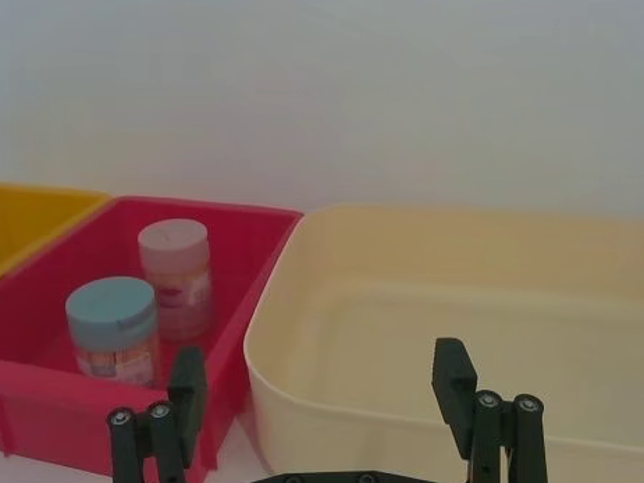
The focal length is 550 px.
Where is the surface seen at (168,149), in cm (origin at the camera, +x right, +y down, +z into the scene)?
(-15.3, -9.2, 53.7)

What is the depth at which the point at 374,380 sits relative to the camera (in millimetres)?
384

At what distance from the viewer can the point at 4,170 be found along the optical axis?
578 mm

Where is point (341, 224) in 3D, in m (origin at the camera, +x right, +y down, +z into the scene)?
(0.016, -0.014, 0.467)

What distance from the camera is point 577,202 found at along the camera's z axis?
0.488 meters

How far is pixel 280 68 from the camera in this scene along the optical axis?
0.481 metres

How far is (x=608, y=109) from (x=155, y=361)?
39.3 centimetres

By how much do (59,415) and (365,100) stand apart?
1.120 ft

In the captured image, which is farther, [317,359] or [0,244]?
[0,244]

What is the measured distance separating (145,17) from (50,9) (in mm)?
98

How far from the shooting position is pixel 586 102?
1.451 ft

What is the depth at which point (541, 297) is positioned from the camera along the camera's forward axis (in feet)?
1.523

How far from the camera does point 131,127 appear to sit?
1.750ft

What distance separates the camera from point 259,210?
18.35 inches

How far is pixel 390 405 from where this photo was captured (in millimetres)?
366

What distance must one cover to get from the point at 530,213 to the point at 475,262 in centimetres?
5.9

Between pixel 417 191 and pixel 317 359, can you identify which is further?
pixel 417 191

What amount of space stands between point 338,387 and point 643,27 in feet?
1.151

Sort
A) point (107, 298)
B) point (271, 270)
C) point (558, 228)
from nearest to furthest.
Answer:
point (107, 298) < point (271, 270) < point (558, 228)

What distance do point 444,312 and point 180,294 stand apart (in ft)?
0.699

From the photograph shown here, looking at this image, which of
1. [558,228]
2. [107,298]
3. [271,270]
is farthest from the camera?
[558,228]

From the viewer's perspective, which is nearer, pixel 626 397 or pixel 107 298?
pixel 107 298

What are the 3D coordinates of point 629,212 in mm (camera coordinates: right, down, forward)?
(267, -26, 486)
